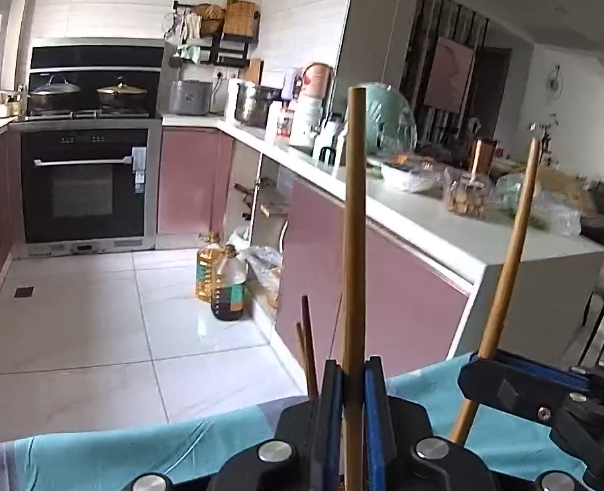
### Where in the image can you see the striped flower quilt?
No striped flower quilt in view

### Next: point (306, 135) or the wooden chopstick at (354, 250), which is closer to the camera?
The wooden chopstick at (354, 250)

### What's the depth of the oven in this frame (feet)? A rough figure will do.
7 feet

